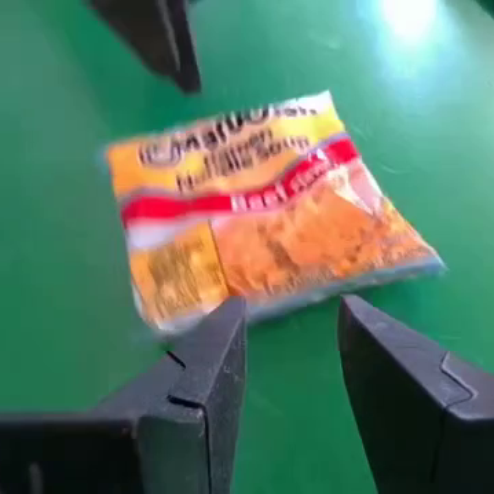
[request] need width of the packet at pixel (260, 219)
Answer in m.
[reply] 0.115 m
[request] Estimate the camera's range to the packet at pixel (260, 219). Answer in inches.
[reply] 7.9 in
